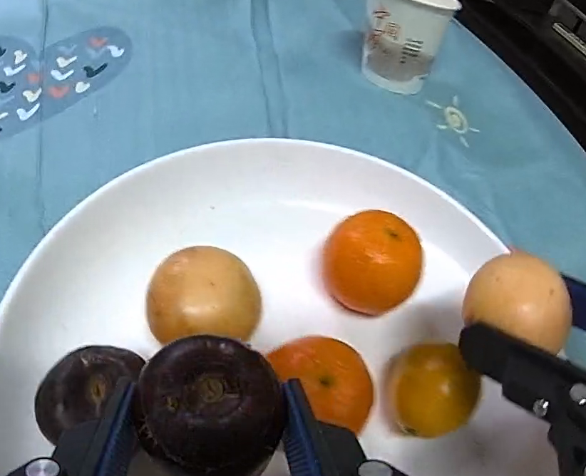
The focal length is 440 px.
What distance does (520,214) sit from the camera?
27.4cm

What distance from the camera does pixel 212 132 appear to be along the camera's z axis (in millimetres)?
260

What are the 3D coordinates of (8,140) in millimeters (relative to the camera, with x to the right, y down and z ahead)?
(-171, -65, 223)

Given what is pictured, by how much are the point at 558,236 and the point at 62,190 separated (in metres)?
0.320

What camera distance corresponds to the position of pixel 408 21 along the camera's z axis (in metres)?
0.281

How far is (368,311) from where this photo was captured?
19.2 cm

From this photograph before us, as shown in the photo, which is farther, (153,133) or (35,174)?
(153,133)

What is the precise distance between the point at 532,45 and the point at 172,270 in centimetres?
106.4

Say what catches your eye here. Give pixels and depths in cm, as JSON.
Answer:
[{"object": "tan fruit", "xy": [202, 294], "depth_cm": 15.6}, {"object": "white plate", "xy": [243, 196], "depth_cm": 21.2}, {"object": "dark purple round fruit", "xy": [207, 423], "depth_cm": 9.7}, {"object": "yellow fruit", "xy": [434, 390], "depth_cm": 15.3}]

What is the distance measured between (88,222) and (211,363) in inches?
3.79

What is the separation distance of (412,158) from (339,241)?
0.126 m

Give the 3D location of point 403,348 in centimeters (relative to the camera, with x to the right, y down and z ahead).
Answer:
(5.3, 5.0, 19.8)

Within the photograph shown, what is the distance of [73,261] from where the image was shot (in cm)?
16.1

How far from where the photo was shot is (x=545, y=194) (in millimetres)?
291

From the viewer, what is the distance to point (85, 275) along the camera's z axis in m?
0.164

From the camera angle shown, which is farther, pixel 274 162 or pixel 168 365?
pixel 274 162

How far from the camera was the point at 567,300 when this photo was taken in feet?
0.439

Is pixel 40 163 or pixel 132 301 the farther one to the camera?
pixel 40 163
